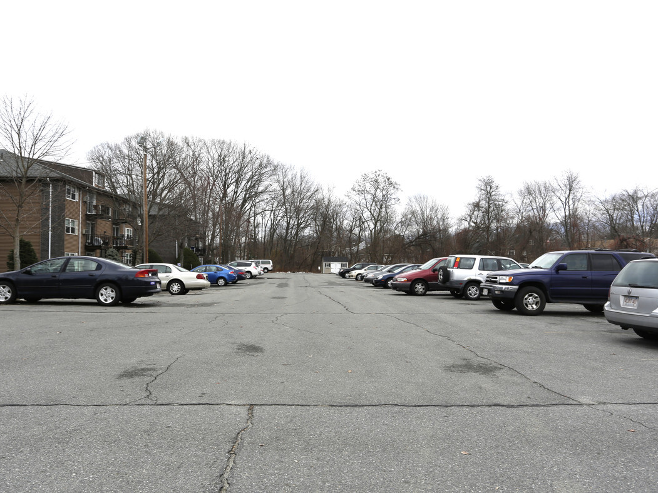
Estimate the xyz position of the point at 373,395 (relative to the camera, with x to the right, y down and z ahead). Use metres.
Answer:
(0.46, 1.57, 5.33)

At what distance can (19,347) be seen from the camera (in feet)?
25.0

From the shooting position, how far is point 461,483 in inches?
130

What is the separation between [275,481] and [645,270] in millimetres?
8483

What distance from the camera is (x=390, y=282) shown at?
2494 centimetres

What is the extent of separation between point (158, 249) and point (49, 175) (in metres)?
28.6

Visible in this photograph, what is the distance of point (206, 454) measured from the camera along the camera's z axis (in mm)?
3650

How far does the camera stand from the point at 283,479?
3283 millimetres

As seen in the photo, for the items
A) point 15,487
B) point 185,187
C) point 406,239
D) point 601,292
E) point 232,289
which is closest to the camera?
point 15,487

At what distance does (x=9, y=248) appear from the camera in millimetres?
38848

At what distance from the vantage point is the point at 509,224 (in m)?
63.6

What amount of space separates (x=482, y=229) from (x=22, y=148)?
2104 inches

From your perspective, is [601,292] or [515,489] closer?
[515,489]

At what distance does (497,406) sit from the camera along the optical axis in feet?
16.6

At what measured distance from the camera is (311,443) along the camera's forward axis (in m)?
3.93

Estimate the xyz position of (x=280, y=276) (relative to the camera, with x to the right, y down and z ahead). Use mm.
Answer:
(-6056, 3675, 62427)

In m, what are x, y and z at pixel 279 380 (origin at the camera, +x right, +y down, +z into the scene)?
(-0.58, 1.57, 5.92)

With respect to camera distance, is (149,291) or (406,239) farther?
(406,239)

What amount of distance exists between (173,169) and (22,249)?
12.3 meters

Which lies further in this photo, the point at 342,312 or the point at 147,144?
the point at 147,144

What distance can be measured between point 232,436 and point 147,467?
30.4 inches

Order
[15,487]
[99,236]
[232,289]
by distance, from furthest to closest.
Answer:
[99,236], [232,289], [15,487]

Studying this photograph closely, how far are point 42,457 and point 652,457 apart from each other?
444 cm
